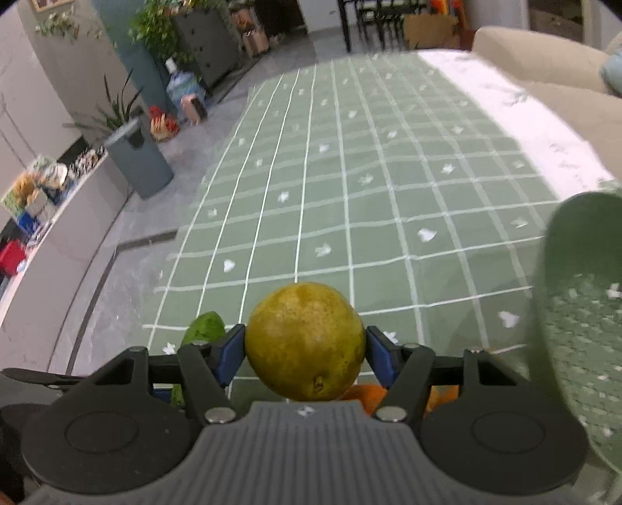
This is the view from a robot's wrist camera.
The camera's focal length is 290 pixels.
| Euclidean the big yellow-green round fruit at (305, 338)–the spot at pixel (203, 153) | 168.3cm. |
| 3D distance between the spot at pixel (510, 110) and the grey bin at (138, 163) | 153.1cm. |
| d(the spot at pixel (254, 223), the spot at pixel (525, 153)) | 35.9cm. |
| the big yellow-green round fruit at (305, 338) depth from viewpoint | 10.9cm. |
